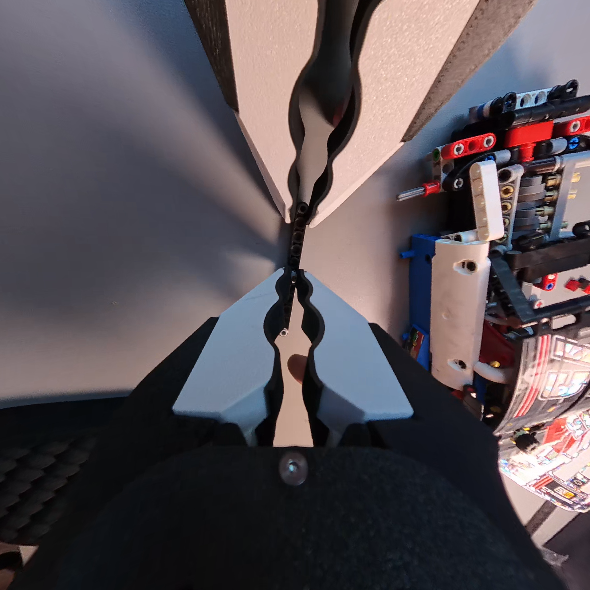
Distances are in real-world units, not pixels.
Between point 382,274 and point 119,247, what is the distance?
0.17m

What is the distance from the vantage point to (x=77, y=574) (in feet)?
0.12

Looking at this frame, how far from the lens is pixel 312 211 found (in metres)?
0.12

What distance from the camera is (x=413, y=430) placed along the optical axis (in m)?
0.06

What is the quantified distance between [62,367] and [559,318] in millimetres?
290

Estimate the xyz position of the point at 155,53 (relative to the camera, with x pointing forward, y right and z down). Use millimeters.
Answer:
(115, -65, -112)

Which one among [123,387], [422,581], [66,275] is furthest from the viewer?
[123,387]

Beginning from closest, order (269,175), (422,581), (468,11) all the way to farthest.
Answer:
(422,581), (468,11), (269,175)

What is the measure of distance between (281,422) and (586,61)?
30.8cm

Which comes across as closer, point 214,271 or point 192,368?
point 192,368

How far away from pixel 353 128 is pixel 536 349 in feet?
0.44

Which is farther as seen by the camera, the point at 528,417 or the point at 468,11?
the point at 528,417

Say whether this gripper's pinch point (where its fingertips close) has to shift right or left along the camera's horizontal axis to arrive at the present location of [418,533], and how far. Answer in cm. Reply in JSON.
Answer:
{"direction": "right", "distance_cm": 2.1}

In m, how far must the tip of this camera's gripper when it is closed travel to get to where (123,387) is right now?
0.15

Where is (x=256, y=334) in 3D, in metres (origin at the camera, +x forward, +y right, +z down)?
(0.088, -0.014, 0.014)

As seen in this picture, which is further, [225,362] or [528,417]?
[528,417]

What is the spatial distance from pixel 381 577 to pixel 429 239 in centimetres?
14.9

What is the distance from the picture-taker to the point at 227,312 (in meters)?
0.10

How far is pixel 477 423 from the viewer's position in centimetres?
6.2

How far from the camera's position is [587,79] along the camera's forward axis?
14.5 cm

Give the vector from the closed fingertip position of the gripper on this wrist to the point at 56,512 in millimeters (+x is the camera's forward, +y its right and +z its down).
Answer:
(30, -176, 175)

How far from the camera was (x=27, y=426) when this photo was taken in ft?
0.53

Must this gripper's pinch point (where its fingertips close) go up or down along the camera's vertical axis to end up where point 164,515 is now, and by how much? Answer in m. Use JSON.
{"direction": "down", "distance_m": 0.053}

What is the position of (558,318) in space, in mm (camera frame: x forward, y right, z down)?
(122, 130, 12)

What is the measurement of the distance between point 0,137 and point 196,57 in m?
0.10

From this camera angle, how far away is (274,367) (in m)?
0.08

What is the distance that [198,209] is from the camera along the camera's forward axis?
0.14 metres
